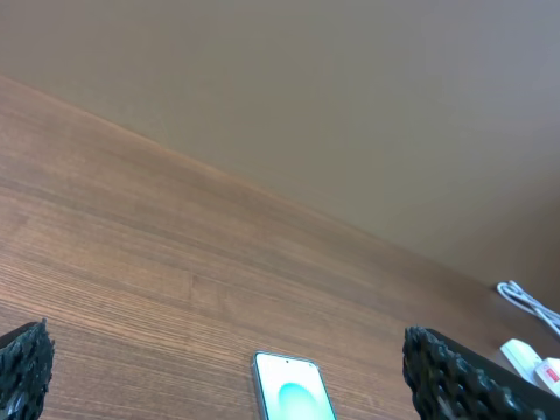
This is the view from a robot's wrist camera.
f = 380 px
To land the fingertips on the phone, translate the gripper 1.8 inches to the right, 7.9 inches down and 5.9 inches forward.
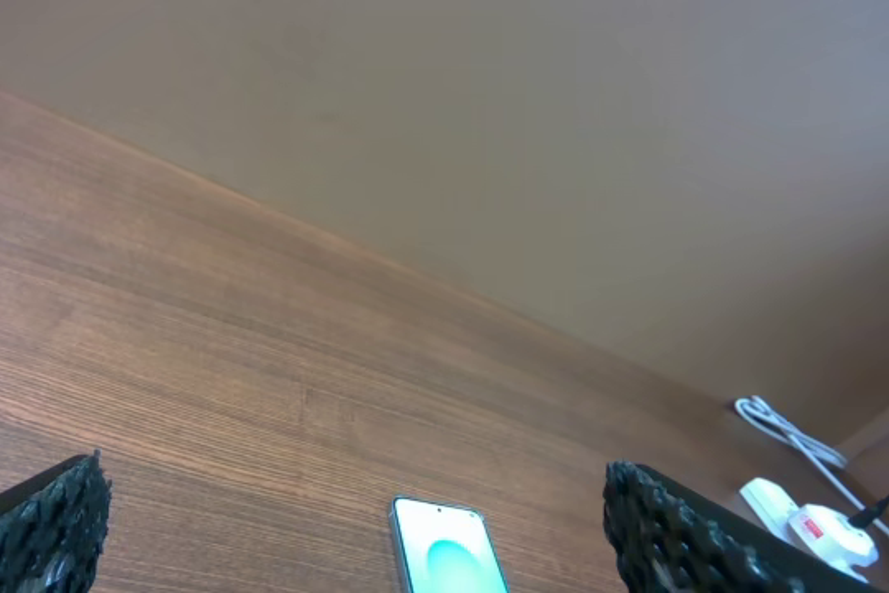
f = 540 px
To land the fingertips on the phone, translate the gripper 1.8 inches to the right, 7.9 inches down and 5.8 inches forward.
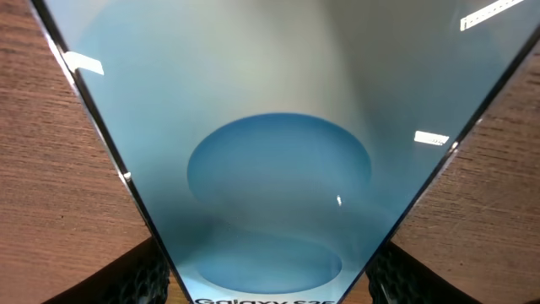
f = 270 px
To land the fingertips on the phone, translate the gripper 0.2 inches to the right, 2.2 inches up and 0.7 inches back.
